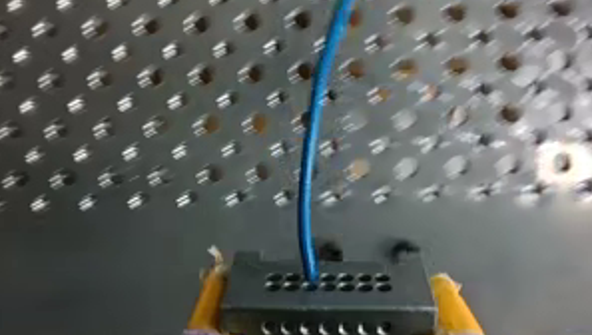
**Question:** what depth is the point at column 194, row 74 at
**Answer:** Approx. 243 mm.

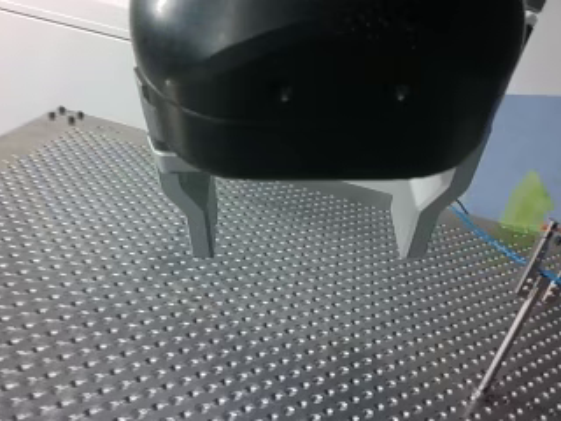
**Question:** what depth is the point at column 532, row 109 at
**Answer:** Approx. 1150 mm.

